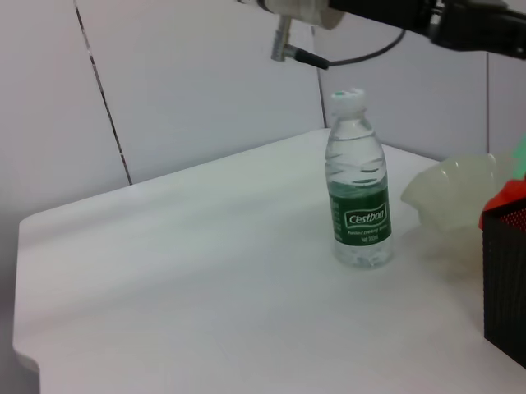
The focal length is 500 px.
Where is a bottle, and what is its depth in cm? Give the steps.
Position in the image: (357, 193)
Opposite edges: (348, 91), (364, 267)
Size in pixels = √((364 − 348)² + (267 − 91)²) = 177 px
Real size ≈ 17.8 cm
Depth = focal length × real size ÷ size in pixels = 500 × 17.8 ÷ 177 = 50.3 cm
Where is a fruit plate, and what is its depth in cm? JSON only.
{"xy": [454, 202], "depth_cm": 57.0}
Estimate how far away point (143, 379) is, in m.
0.417
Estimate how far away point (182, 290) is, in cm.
53.8
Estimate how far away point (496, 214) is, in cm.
35.5
